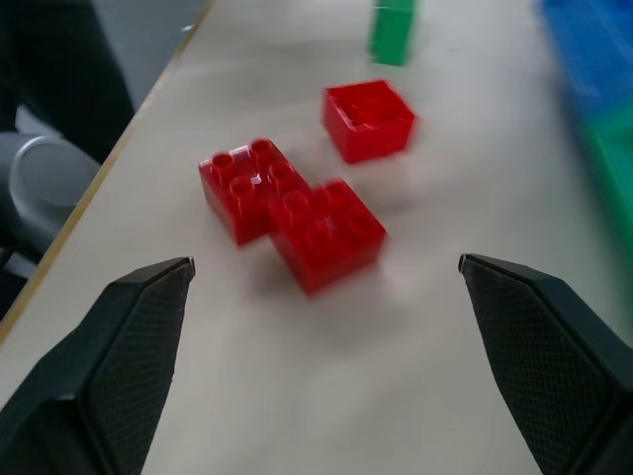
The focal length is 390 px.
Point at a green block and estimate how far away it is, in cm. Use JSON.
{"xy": [394, 15], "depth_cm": 22.1}
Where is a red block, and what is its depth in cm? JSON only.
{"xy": [326, 233], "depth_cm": 13.6}
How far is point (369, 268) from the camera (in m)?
0.156
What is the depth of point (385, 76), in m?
0.237
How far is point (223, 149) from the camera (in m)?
0.196
